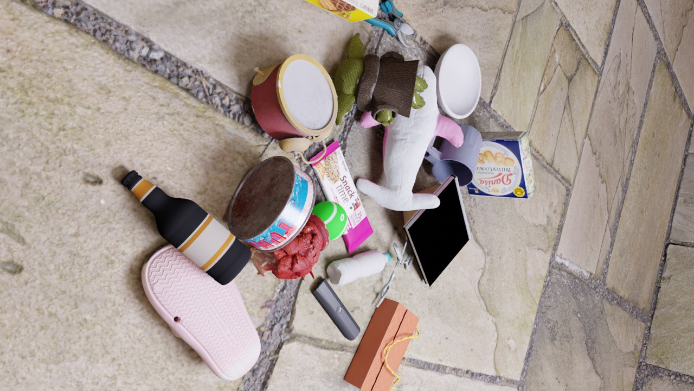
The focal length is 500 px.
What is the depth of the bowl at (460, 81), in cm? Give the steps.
Endpoints: (454, 44), (463, 118)
True size ≈ 15.5 cm
Size in pixels = √((463 − 454)² + (118 − 44)²) = 75 px
Distance from the camera = focal length × true size / size in pixels = 500 × 15.5 / 75 = 103.3 cm
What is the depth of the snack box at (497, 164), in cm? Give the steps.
Endpoints: (467, 185), (535, 184)
True size ≈ 14.9 cm
Size in pixels = √((535 − 467)² + (185 − 184)²) = 68 px
Distance from the camera = focal length × true size / size in pixels = 500 × 14.9 / 68 = 109.6 cm
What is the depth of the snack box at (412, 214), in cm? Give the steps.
Endpoints: (441, 183), (404, 226)
True size ≈ 11.5 cm
Size in pixels = √((441 − 404)² + (226 − 183)²) = 57 px
Distance from the camera = focal length × true size / size in pixels = 500 × 11.5 / 57 = 100.9 cm
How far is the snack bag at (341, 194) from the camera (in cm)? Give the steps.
Endpoints: (326, 155), (363, 242)
True size ≈ 16.5 cm
Size in pixels = √((363 − 326)² + (242 − 155)²) = 95 px
Distance from the camera = focal length × true size / size in pixels = 500 × 16.5 / 95 = 86.8 cm
